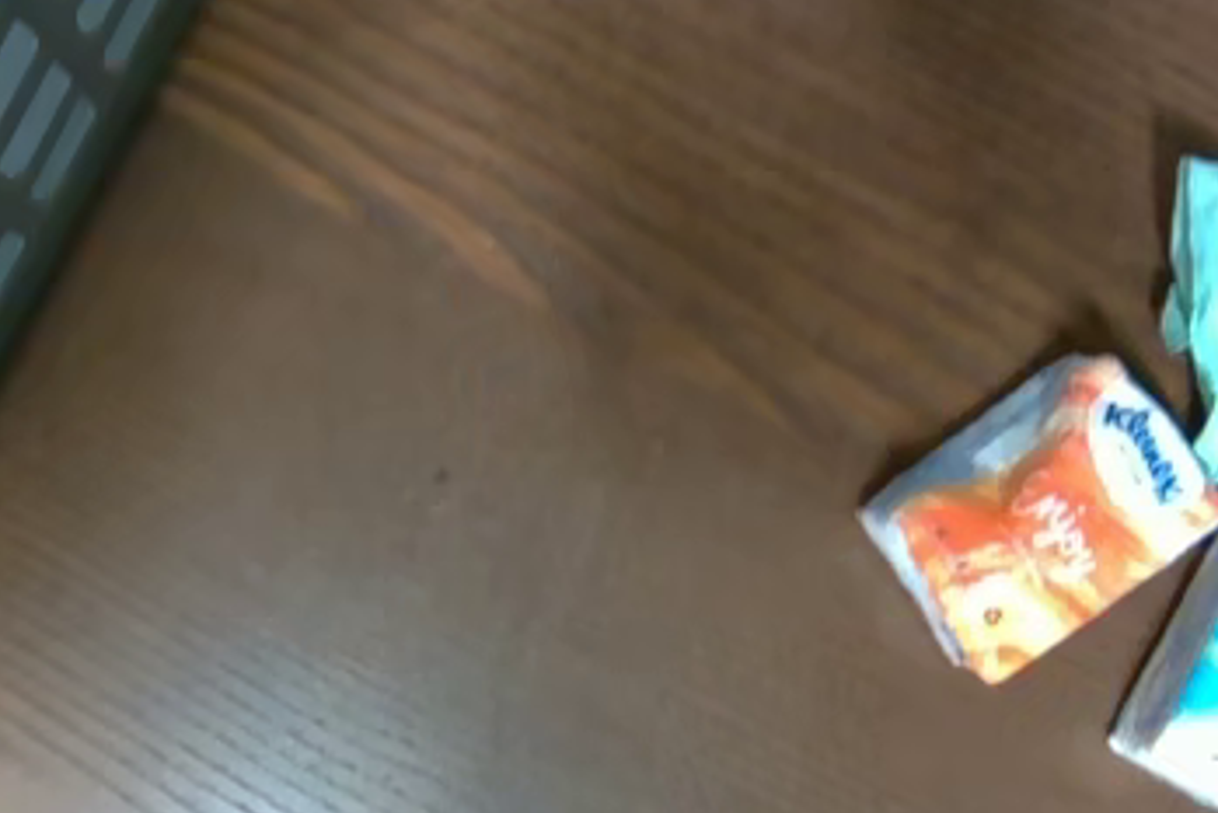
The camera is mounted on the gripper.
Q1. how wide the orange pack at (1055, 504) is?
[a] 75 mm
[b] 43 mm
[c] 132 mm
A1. a

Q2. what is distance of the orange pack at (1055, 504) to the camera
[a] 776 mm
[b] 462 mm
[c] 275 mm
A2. c

